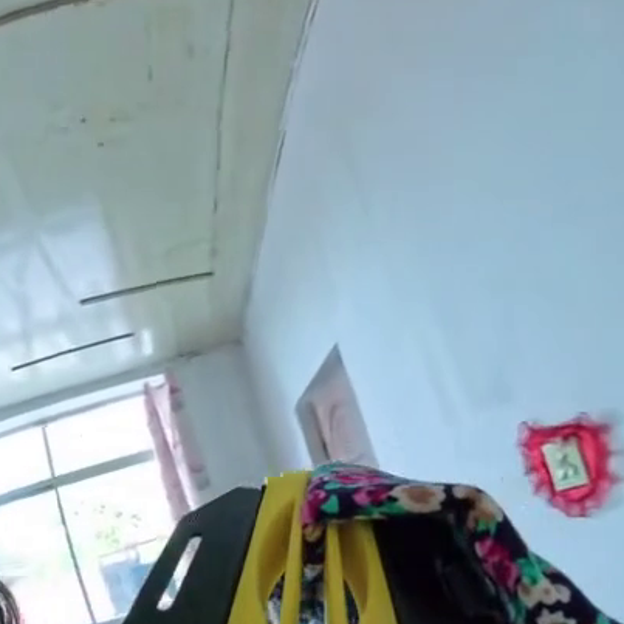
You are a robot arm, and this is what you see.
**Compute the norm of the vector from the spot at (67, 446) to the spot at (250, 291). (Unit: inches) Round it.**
Around 76 inches.

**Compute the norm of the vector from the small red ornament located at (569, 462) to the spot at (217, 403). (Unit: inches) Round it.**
Around 107 inches.

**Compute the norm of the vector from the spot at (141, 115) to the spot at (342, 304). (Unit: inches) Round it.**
Around 38 inches.

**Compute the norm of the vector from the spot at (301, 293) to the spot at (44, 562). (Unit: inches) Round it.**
Around 111 inches.

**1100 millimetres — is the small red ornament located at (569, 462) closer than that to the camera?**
Yes

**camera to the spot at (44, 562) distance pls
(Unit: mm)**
It's about 2556 millimetres away.

